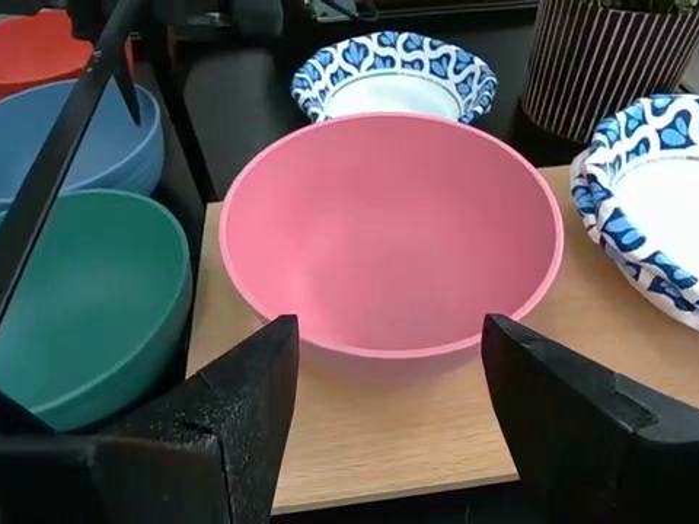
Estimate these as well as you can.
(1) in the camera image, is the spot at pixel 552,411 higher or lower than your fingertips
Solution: lower
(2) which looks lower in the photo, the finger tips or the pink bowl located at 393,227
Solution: the finger tips
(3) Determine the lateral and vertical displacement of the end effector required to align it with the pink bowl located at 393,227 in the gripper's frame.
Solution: 1.2 cm right; 2.1 cm down
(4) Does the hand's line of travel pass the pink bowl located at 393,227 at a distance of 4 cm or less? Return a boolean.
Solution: true
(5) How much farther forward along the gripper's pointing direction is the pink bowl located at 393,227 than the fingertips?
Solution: 16.6 cm
